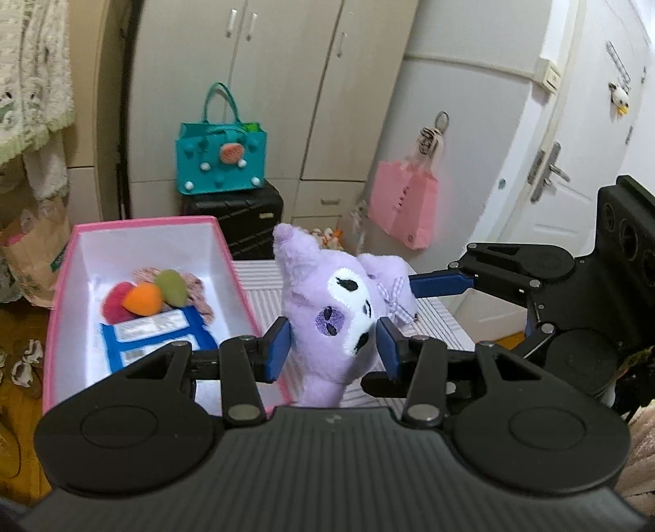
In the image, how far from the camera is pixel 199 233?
40.4 cm

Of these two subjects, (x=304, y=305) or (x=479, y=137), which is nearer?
(x=304, y=305)

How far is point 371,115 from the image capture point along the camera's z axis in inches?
48.85

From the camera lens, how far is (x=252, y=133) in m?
0.90

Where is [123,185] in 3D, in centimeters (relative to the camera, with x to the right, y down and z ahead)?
(-84.5, -27.6, 101.8)

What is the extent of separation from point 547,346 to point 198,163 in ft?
3.16

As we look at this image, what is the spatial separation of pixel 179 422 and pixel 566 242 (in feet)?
5.25

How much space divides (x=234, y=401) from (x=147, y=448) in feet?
0.08

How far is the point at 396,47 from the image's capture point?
3.533 ft

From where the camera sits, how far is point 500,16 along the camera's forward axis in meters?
0.67

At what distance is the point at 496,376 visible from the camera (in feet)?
0.23

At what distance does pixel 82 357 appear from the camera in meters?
0.25

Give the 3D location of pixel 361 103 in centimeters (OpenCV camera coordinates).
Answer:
(13.0, -63.1, 118.5)

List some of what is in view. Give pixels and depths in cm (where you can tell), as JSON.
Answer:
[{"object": "purple plush toy", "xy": [344, 303], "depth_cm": 14.7}, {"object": "open pink box", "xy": [66, 278]}]

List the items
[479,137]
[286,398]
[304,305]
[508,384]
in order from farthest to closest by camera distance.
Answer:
[479,137] → [286,398] → [304,305] → [508,384]

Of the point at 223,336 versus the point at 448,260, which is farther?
the point at 448,260

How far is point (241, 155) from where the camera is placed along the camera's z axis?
908mm

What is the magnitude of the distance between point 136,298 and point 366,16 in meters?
1.23
